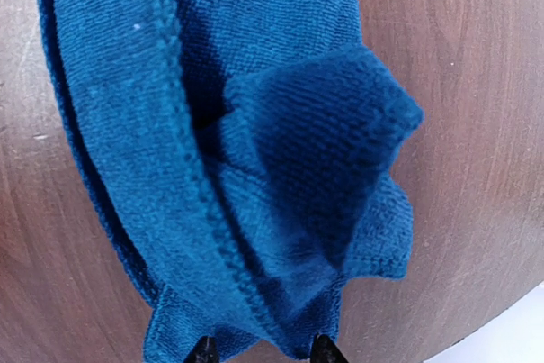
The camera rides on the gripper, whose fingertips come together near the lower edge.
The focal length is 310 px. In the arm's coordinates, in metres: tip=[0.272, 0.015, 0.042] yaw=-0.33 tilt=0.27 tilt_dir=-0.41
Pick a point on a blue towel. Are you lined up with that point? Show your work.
Blue towel: at (236, 127)
Where the gripper would land: (242, 284)
Error right in the picture: about -0.004 m
Error up in the picture: about 0.074 m
Picture right, in the arm's axes = (cos(yaw), sin(yaw)) = (cos(-0.33), sin(-0.33)) = (0.946, -0.324)
Picture up, in the arm's axes = (-sin(yaw), cos(yaw)) = (0.324, 0.946)
Move = error right * picture right + error up * picture up = -0.004 * (0.946, -0.324) + 0.074 * (0.324, 0.946) = (0.020, 0.071) m
New position = tip + move = (0.272, 0.015) + (0.020, 0.071) = (0.292, 0.086) m
Length of the move = sqrt(0.020^2 + 0.071^2) = 0.074 m
Lined up (within 0.02 m)? 0.074 >= 0.02, so no
